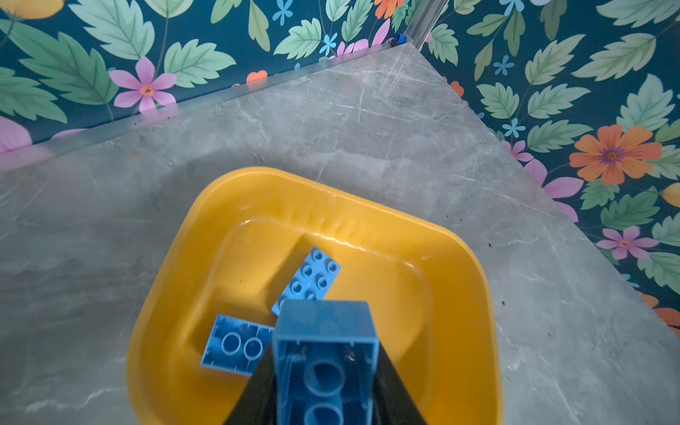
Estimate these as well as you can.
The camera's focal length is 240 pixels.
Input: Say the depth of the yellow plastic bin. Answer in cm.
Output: ~22.2 cm.
